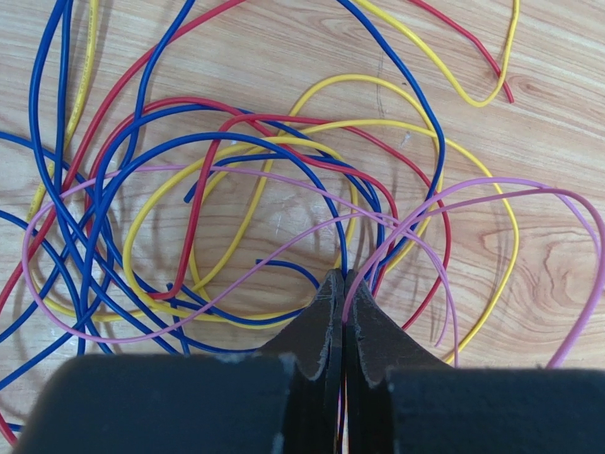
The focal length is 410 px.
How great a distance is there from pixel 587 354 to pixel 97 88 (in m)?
0.25

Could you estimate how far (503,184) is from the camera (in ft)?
0.56

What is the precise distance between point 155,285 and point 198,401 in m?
0.12

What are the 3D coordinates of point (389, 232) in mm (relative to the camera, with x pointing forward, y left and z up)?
(159, -35, -2)

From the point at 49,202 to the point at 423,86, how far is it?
0.433ft

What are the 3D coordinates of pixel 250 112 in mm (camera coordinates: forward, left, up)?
(139, 17, 38)

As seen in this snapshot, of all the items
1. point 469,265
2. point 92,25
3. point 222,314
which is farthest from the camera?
point 469,265

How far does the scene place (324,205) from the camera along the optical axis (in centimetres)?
15.2

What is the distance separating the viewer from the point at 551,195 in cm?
17.9

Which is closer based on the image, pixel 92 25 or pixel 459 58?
pixel 92 25

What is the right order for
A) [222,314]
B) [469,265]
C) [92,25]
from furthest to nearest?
[469,265], [222,314], [92,25]

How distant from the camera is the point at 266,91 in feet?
0.46

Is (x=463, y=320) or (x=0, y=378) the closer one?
(x=0, y=378)

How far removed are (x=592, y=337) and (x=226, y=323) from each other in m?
0.19

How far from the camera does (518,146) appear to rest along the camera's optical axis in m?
0.17

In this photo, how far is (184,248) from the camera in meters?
0.14

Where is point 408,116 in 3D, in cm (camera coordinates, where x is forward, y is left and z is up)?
(15.4, -4.1, 4.3)

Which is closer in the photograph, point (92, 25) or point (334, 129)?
point (92, 25)

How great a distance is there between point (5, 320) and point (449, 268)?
0.516ft

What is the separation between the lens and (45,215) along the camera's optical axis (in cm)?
13.0

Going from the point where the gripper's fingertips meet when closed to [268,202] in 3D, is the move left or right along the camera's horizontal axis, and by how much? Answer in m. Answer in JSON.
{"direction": "left", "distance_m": 0.027}

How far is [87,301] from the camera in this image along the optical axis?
0.13 metres

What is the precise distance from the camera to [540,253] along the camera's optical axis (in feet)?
0.60

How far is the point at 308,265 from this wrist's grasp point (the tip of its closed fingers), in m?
0.01

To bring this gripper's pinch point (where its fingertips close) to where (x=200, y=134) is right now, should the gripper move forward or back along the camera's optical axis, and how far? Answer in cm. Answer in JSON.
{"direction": "back", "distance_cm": 2.0}

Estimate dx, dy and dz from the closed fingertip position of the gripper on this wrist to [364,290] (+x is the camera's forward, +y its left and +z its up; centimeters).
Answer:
(-3.0, -0.3, 0.2)
